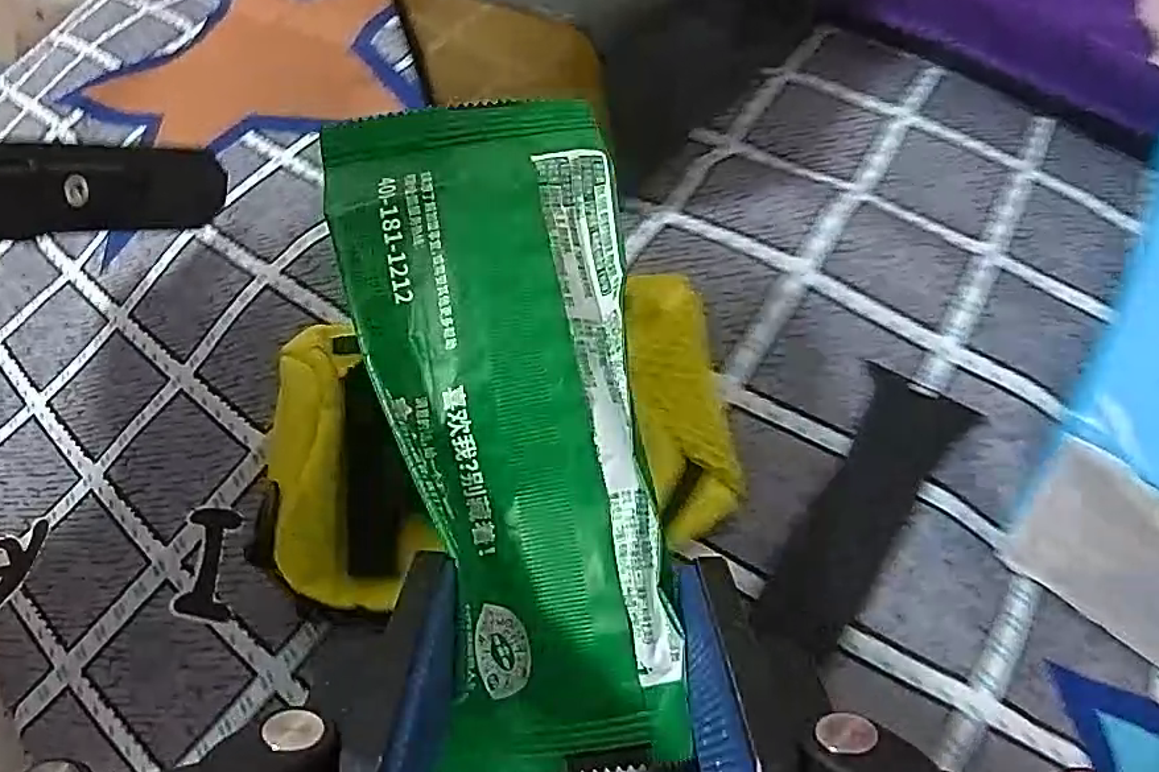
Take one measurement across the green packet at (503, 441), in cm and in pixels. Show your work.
Actual size ≈ 3.7 cm
Opposite edges: (403, 456), (634, 422)
Size in the image = sqrt((634 - 403)^2 + (456 - 422)^2) = 233 px
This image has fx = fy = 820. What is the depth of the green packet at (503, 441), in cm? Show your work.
Depth = focal length * actual size / size in the image = 820 * 3.7 / 233 = 13.0 cm
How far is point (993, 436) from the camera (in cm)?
17.4
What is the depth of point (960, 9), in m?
0.223
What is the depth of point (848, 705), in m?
0.146
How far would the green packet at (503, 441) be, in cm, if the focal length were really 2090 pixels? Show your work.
Depth = focal length * actual size / size in the image = 2090 * 3.7 / 233 = 33.2 cm
